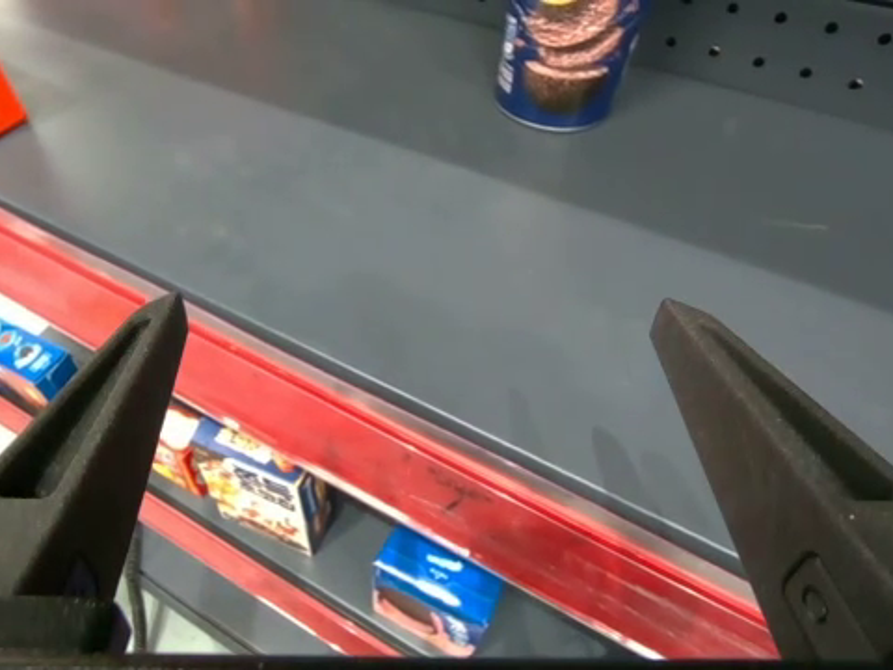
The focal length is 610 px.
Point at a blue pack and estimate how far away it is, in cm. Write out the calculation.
Pixel: (439, 594)
Edge pixels: (374, 562), (487, 623)
Span in the image = sqrt((487 - 374)^2 + (623 - 562)^2) = 128 px
Physical span: about 8.9 cm
Depth = focal length * physical span / span in the image = 610 * 8.9 / 128 = 42.4 cm
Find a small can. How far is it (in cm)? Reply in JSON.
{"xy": [566, 36], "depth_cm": 30.2}
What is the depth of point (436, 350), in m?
0.241
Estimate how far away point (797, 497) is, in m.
0.082
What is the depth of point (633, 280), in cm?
26.1
